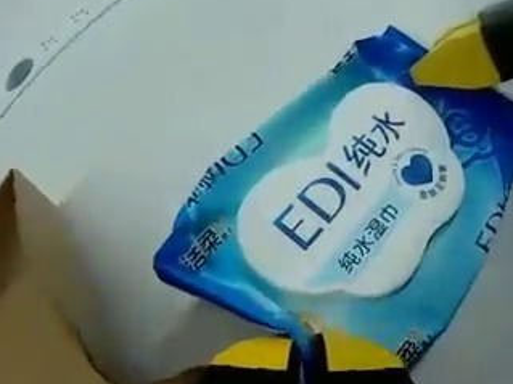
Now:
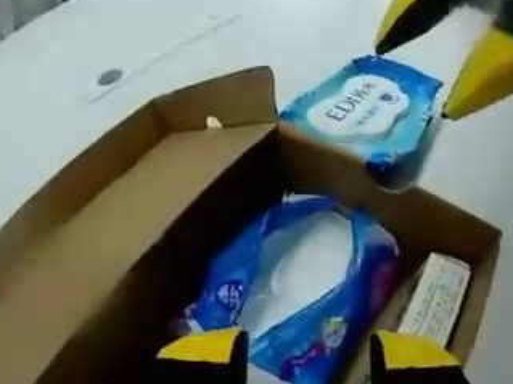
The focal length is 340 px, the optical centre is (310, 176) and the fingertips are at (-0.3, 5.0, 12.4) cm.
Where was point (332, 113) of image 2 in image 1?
[290, 220]
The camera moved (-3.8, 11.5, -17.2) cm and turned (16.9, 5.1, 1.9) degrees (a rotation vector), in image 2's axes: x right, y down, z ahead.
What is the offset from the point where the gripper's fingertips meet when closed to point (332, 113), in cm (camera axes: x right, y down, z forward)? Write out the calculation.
Match in image 1: (290, 220)
Lens distortion: small
With the camera's turn undone = (290, 220) rotated by (-16.9, -5.1, -1.9) degrees = (259, 332)
Disparity in y = 332 - 113 = 219 px
Pixels from centre = 332 - 176 = 156 px
Depth = (focal length · move down - pixels from centre · move ahead) / disparity = (340 · 11.5 - 156 · (-17.2)) / 219 = (3910 - (-2683.2)) / 219 = 6593.2 / 219 = 30.1 cm
Right of the camera = (x - centre x) · depth / focal length = (332 - 310) · 30.1 / 340 = 1.9 cm
Down from the camera = (y - centre y) · depth / focal length = (113 - 176) · 30.1 / 340 = -5.6 cm
Offset = (right, down, depth) - fingertips = (1.9, -5.6, 30.1) - (-0.3, 5.0, 12.4) = (2.2, -10.6, 17.7) cm
Between the fingers? no
